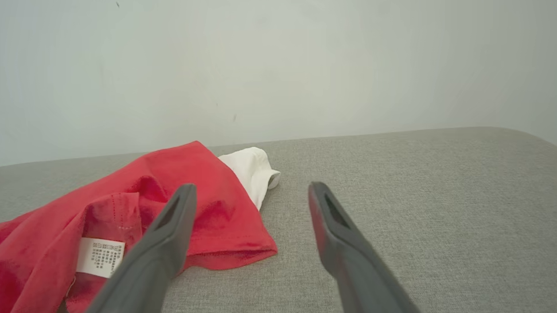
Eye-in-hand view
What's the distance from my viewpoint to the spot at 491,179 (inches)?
12.1 inches
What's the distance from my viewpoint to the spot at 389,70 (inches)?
22.5 inches
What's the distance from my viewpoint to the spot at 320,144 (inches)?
17.1 inches
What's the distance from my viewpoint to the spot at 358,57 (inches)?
22.2 inches
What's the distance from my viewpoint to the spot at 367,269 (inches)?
2.9 inches
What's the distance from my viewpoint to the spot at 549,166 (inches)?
13.0 inches
